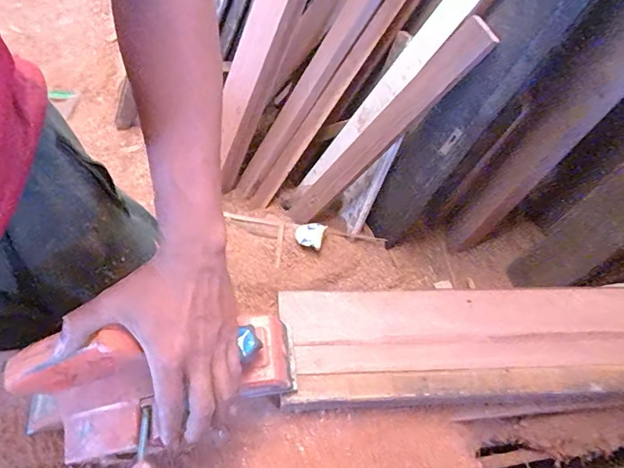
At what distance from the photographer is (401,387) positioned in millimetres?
508

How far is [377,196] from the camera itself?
137.5 centimetres

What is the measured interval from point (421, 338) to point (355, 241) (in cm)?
90.9

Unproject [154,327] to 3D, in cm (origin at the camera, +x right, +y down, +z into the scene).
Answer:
(-12.3, 7.3, 35.2)

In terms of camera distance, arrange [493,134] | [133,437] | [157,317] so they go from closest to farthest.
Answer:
[157,317], [133,437], [493,134]

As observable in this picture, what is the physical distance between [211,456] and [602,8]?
0.905 metres

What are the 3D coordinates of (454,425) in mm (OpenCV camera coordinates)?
(170, 228, 539)

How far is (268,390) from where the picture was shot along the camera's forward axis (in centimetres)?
45.9

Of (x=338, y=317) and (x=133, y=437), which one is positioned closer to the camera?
(x=133, y=437)

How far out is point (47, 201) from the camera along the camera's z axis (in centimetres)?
45.5

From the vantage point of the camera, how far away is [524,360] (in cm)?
54.5

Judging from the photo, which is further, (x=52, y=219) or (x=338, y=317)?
(x=338, y=317)

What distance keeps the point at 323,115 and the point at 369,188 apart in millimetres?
296

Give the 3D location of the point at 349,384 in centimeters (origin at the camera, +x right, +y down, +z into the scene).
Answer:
(4.2, 16.7, 50.4)

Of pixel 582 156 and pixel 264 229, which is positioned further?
pixel 264 229

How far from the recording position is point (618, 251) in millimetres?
1205

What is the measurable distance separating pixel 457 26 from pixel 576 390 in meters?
0.833

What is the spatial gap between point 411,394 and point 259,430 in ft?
0.573

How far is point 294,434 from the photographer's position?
0.500 meters

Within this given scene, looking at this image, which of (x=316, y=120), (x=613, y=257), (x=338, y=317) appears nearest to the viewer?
(x=338, y=317)

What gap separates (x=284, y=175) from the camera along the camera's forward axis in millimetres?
1564

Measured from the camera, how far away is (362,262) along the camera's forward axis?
4.561 ft

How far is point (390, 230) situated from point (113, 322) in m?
1.126
